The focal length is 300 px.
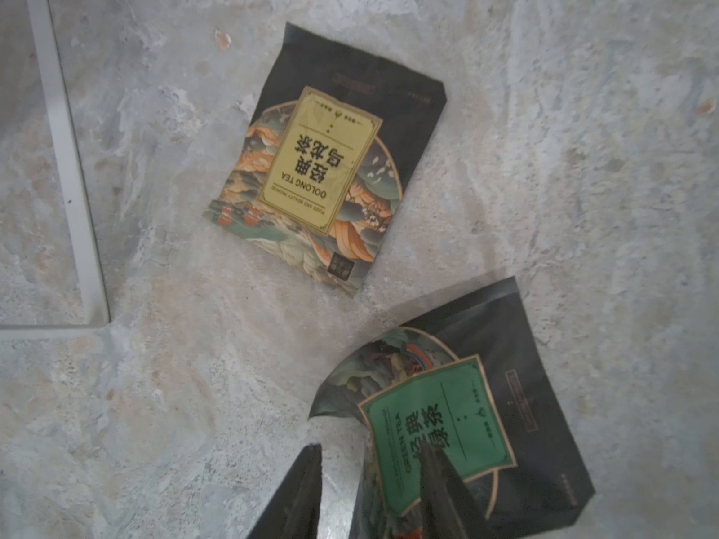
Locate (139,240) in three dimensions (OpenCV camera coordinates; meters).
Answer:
(-0.107, -0.013, 0.153)

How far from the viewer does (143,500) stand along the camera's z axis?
13.4 cm

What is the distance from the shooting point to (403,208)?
125 millimetres

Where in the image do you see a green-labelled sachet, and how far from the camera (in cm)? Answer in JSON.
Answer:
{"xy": [446, 420], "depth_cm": 10.6}

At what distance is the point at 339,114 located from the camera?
0.134 metres

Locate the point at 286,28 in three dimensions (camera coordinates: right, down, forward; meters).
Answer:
(-0.033, -0.102, 0.144)

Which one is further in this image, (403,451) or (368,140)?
(368,140)

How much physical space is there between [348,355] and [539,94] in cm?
12.2

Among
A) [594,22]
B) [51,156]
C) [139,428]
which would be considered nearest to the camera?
[594,22]

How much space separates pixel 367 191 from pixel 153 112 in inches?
4.79

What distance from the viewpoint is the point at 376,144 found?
0.420 feet

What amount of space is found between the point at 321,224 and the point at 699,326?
0.137 metres

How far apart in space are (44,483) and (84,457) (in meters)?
0.027

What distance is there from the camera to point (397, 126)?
0.418 ft

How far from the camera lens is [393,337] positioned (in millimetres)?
111

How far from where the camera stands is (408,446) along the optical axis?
0.340ft

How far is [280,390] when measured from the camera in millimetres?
126

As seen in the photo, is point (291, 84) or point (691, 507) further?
point (291, 84)
